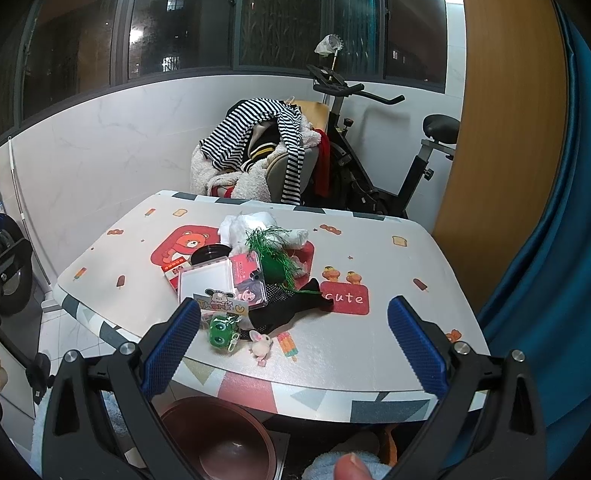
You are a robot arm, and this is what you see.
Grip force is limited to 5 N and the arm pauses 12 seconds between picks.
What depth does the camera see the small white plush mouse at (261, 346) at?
30.8 centimeters
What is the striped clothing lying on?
A chair piled with clothes
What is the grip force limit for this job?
5 N
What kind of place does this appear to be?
An enclosed balcony or room with curved windows
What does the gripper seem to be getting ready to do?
Pick up or sort items from a pile
